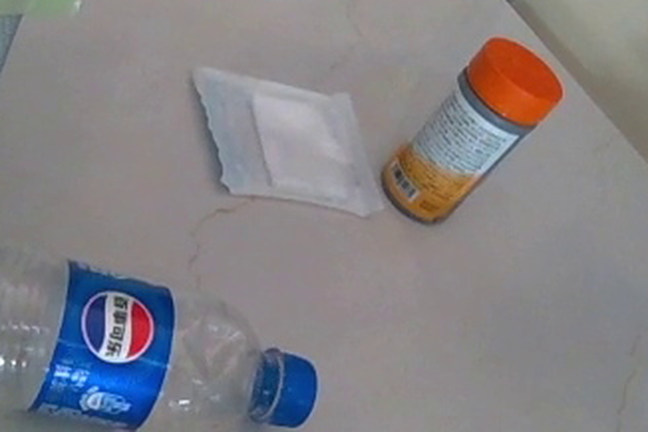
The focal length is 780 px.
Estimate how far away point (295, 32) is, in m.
0.558
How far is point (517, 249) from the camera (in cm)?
50.8
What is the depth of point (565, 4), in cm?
78.8
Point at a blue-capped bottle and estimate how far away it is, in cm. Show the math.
Position in the image: (84, 343)
Edge pixels: (98, 422), (136, 280)
Apparent span = sqrt((136 - 98)**2 + (422 - 280)**2) = 147 px
True span ~ 5.3 cm
Depth = focal length * true span / apparent span = 780 * 5.3 / 147 = 28.1 cm
